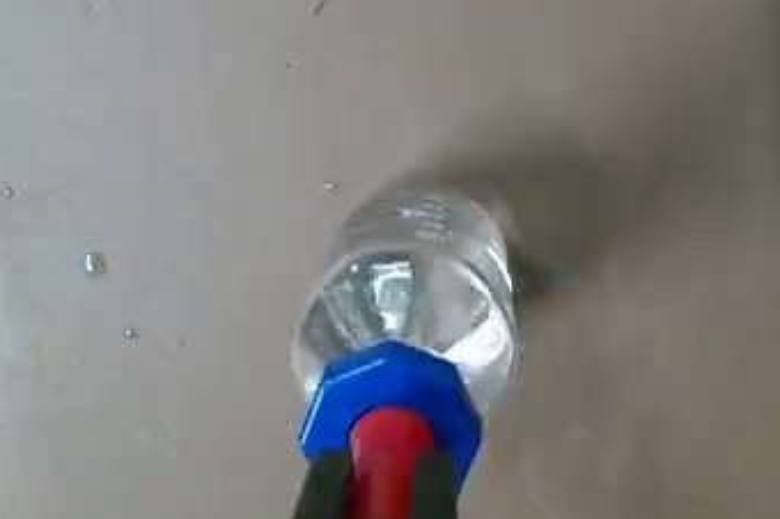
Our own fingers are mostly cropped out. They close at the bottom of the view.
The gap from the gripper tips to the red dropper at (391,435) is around 0.011 m.
